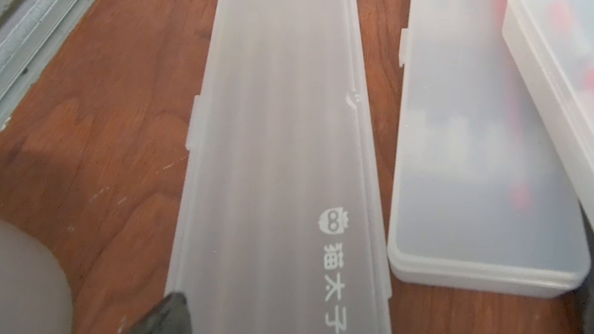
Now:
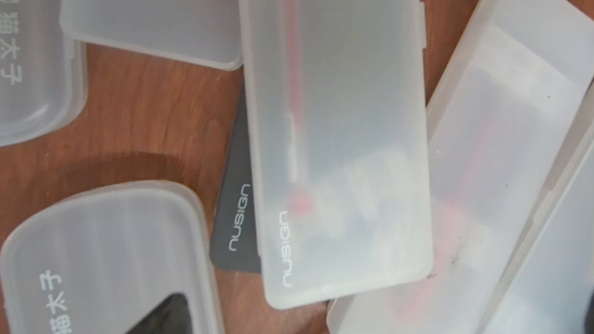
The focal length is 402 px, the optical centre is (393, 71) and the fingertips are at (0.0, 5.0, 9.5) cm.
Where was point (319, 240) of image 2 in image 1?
out of view
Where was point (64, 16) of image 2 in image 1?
[391, 241]
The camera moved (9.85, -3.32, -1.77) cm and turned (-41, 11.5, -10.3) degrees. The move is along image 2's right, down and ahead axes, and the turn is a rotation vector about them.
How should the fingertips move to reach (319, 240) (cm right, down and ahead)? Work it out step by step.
In image 1: out of view, so can't triangulate
Depth ≈ 15.8 cm
Right of the camera ≈ -2.9 cm
Down from the camera ≈ 6.2 cm
Offset = (right, down, depth) - fingertips = (-2.9, 6.2, 15.8) - (0.0, 5.0, 9.5) = (-2.9, 1.2, 6.3) cm
If I closed now, would that point be between the fingertips? no
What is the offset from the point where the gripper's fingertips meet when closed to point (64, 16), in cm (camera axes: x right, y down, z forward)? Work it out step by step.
In image 1: (391, 241)
Lens distortion: small
With the camera's turn undone = (391, 241) rotated by (41, -11.5, 10.3) degrees = (304, -70)
Shift in x = 304 - 64 = 240 px
Pixels from centre = 304 - 393 = -89 px
Depth = (focal length * move right - pixels from centre * move ahead) / shift = (402 * 9.85 - (-89) * (-1.77)) / 240 = (3959.7 - 157.53) / 240 = 3802.17 / 240 = 15.8 cm
Right of the camera ≈ -13.0 cm
Down from the camera ≈ -2.0 cm
Offset = (right, down, depth) - fingertips = (-13.0, -2.0, 15.8) - (0.0, 5.0, 9.5) = (-13.0, -7.0, 6.3) cm
If I closed now, would that point be between the fingertips? no
